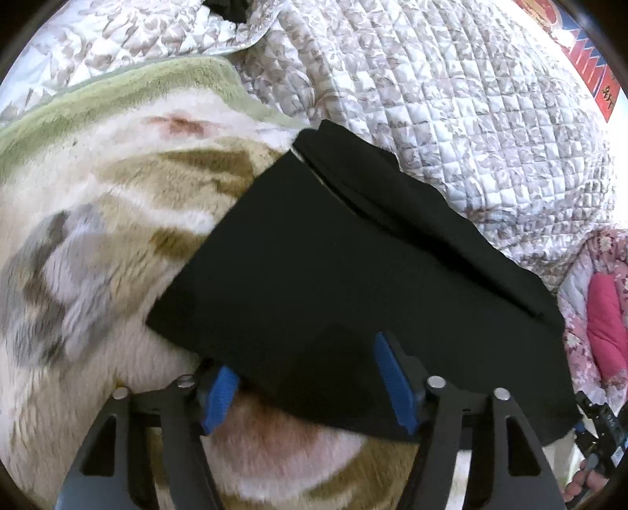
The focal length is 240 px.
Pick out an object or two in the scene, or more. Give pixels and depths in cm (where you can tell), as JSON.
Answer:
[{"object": "folded black fabric pants", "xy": [353, 283], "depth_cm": 14.8}, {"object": "fluffy cream blanket", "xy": [98, 220]}]

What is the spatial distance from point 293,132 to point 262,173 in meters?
0.070

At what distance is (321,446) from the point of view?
0.303ft

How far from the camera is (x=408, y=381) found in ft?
0.247

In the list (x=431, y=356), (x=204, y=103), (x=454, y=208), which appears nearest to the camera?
(x=431, y=356)

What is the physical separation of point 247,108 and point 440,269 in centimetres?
29.5

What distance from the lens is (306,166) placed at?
181 millimetres

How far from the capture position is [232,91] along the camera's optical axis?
0.235 metres

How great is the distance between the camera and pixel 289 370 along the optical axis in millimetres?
103

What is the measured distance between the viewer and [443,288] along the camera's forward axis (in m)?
0.190

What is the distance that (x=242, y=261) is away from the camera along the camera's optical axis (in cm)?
11.9

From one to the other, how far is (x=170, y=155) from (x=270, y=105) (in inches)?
10.91

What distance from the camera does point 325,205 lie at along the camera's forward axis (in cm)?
17.8

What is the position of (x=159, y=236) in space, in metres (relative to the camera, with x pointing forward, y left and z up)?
(0.092, 0.068, 0.015)

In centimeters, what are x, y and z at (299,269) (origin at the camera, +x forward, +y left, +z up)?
(13.5, 0.6, 0.0)

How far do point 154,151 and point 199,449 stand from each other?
157 mm

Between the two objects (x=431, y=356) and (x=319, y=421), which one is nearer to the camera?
(x=319, y=421)

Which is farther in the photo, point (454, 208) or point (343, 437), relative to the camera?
point (454, 208)
